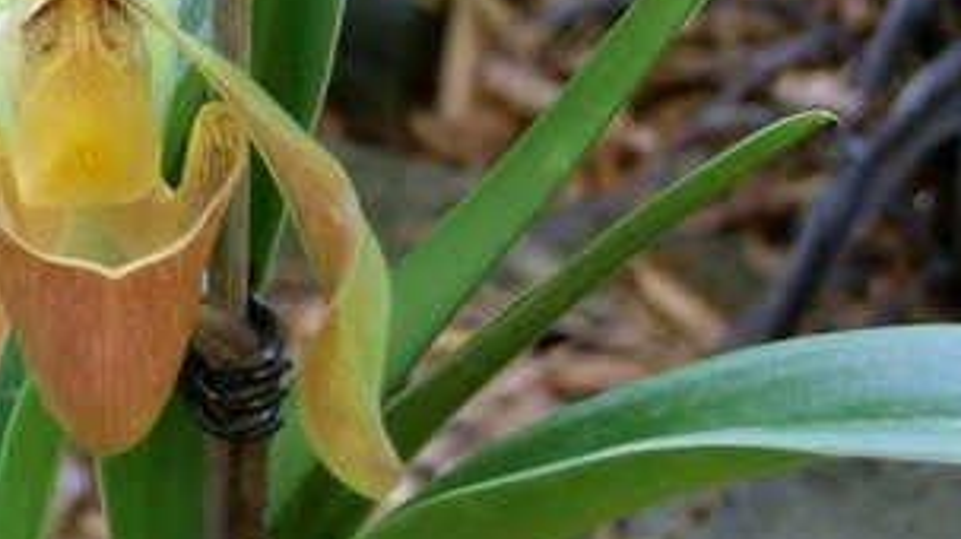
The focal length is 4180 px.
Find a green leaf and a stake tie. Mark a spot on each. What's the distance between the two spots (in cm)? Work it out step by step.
Green leaf: at (556, 147), depth ≈ 70.3 cm
Stake tie: at (236, 372), depth ≈ 66.4 cm
Difference in the image plane ≈ 6.5 cm
Depth difference = 70.3 - 66.4 = 3.9 cm
Distance = √(difference in the image plane² + depth difference²) = √(6.5² + 3.9²) = 7.6 cm
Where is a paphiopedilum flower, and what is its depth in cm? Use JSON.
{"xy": [77, 144], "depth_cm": 64.2}
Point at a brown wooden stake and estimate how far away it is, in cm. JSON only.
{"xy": [229, 252], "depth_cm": 66.9}
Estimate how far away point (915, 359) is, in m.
0.637
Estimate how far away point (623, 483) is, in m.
0.632
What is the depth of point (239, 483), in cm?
68.1
